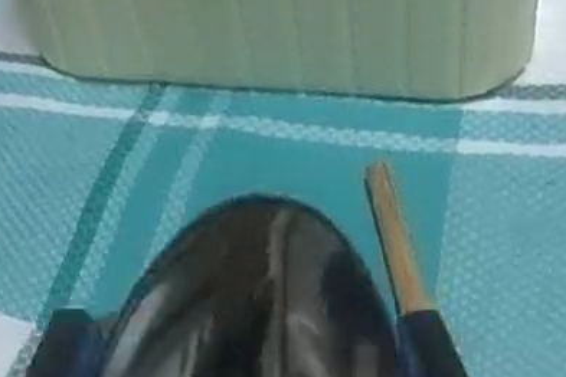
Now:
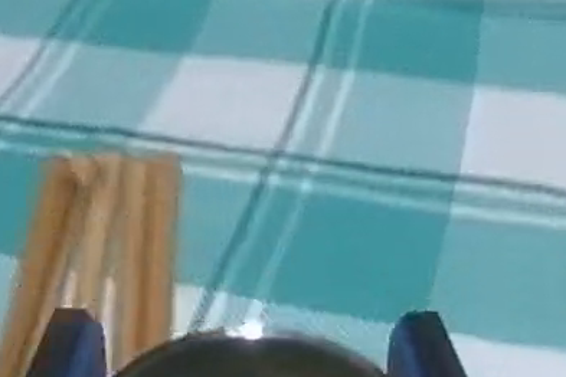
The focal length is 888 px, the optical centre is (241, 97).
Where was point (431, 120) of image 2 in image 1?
out of view
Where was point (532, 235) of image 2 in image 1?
out of view
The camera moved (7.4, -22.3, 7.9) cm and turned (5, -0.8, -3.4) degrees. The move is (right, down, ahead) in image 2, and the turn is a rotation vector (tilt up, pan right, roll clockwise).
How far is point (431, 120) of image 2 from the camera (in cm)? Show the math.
In image 1: out of view, so can't triangulate
Estimated depth: about 45.5 cm
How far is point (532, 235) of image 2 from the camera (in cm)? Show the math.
In image 1: out of view, so can't triangulate
Estimated depth: about 38.1 cm
